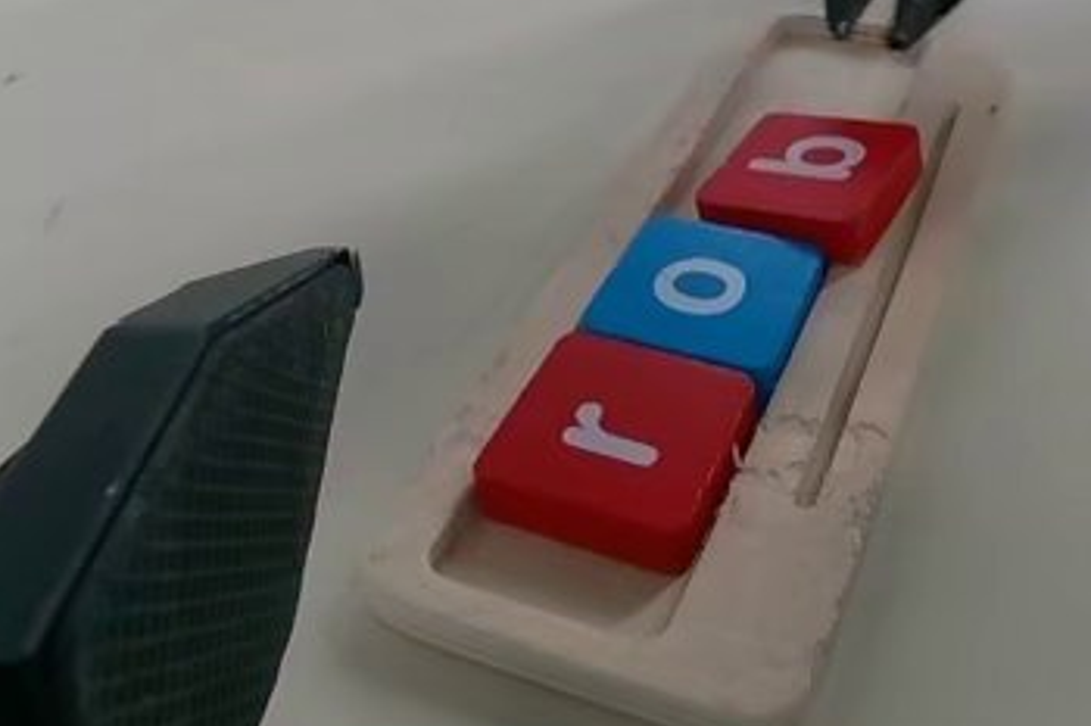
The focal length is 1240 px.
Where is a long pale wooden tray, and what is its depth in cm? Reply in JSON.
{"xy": [709, 652], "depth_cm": 15.3}
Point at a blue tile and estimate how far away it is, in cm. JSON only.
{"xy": [709, 294], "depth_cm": 19.6}
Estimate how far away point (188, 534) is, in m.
0.07
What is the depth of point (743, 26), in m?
0.30
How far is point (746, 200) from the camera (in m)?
0.22
